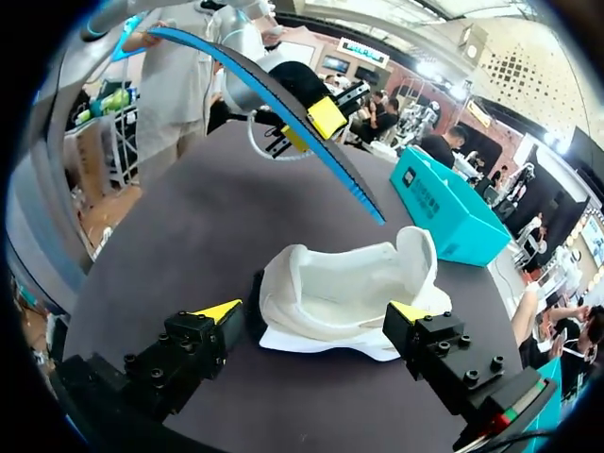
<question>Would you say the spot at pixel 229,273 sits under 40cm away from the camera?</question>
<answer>yes</answer>
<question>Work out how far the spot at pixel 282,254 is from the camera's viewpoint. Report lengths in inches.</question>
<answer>6.3in</answer>
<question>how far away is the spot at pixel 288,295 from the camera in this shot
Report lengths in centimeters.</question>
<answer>14.6cm</answer>
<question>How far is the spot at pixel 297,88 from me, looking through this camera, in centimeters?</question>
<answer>18.3cm</answer>
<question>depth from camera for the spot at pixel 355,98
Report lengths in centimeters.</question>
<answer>17.9cm</answer>
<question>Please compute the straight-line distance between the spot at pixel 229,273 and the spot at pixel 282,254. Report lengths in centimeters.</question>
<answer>13.1cm</answer>
